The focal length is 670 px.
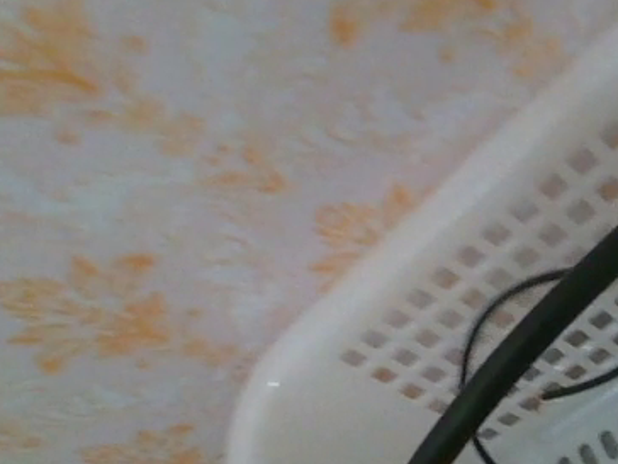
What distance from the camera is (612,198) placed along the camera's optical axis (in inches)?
7.38

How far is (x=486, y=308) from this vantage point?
21.1 centimetres

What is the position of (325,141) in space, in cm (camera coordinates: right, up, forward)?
(0.5, 2.3, 17.7)

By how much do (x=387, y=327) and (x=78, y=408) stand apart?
0.113 meters

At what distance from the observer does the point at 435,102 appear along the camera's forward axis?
0.575ft

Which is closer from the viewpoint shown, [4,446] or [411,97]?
[411,97]

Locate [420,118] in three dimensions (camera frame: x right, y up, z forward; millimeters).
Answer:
(30, 30, 178)

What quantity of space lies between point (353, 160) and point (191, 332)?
0.082 m

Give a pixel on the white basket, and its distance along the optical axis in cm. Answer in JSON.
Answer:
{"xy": [387, 366], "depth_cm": 22.3}

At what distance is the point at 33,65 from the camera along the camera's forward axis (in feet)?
0.485

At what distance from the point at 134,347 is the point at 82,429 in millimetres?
51

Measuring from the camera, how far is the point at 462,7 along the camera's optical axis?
0.515ft

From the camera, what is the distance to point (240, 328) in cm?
22.5

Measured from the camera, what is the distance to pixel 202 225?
0.189 m

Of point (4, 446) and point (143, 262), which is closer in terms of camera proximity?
point (143, 262)

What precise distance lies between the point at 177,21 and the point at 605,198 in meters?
0.126

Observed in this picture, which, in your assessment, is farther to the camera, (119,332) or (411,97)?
(119,332)

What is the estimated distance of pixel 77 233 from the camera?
18.2cm
